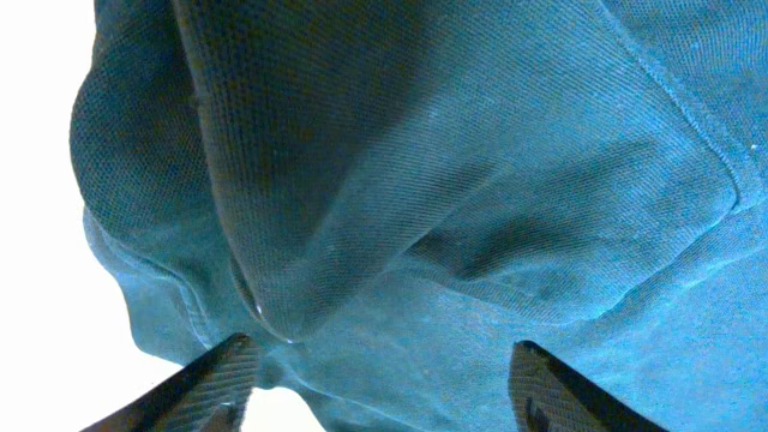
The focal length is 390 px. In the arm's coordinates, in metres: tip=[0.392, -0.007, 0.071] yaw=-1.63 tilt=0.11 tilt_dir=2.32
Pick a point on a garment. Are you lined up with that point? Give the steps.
Garment: pixel (406, 185)
Going straight down, the gripper lands at: (397, 207)
Error right in the picture ≈ 0.004 m
Error up in the picture ≈ 0.022 m
Picture right, in the arm's axes = (cos(yaw), sin(yaw)) = (cos(-1.63), sin(-1.63)) = (-0.059, -0.998)
Picture up, in the arm's axes = (-sin(yaw), cos(yaw)) = (0.998, -0.059)
Move = error right × picture right + error up × picture up = 0.004 × (-0.059, -0.998) + 0.022 × (0.998, -0.059) = (0.022, -0.005) m
Goal = tip + move = (0.392, -0.007) + (0.022, -0.005) = (0.414, -0.012) m
Distance to move = √(0.022² + (-0.005)²) = 0.023 m
Lined up (within 0.02 m)? 0.023 ≥ 0.02, so no
